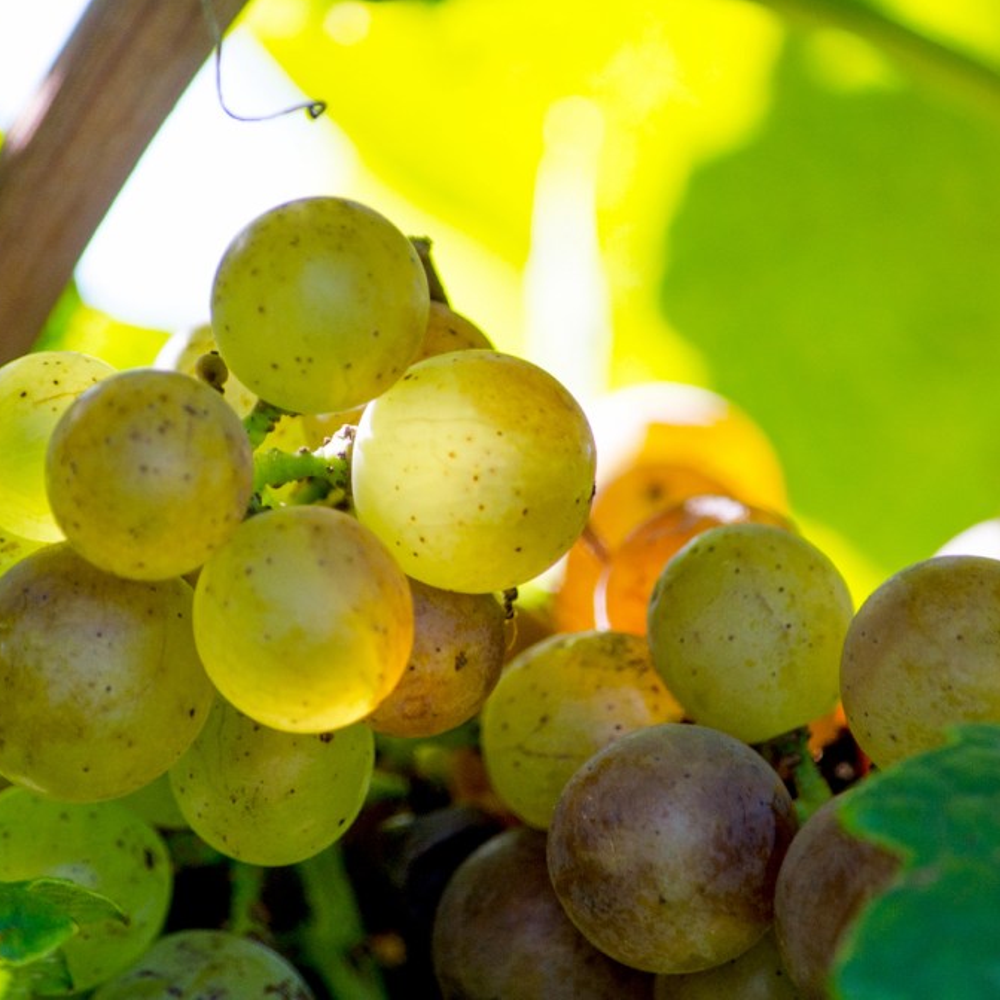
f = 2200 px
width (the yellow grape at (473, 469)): 16 mm
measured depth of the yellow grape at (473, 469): 144 mm
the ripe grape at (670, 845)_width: 16 mm
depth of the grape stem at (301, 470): 149 mm
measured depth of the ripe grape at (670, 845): 143 mm
